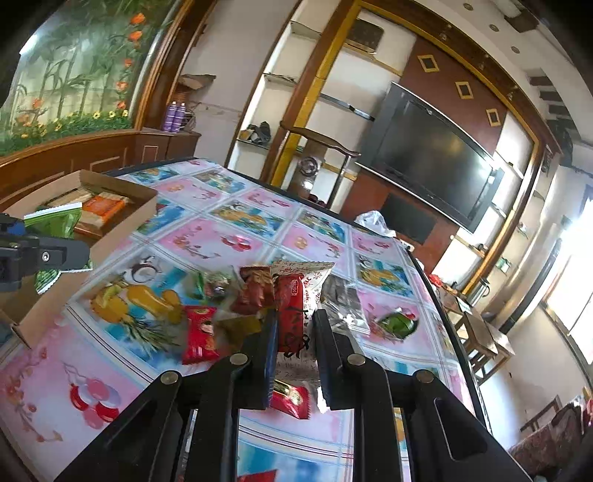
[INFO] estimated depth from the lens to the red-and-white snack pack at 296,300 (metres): 0.115
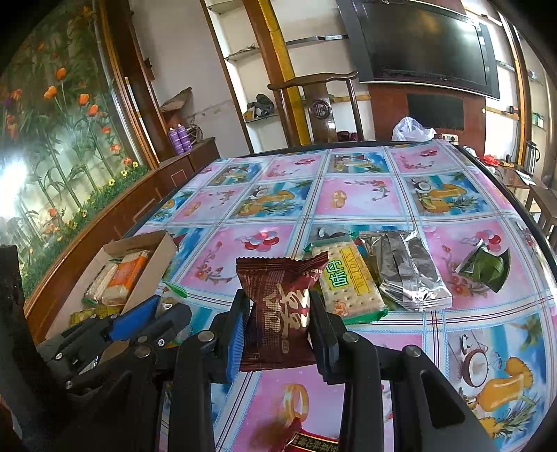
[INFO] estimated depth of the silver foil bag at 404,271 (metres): 0.163
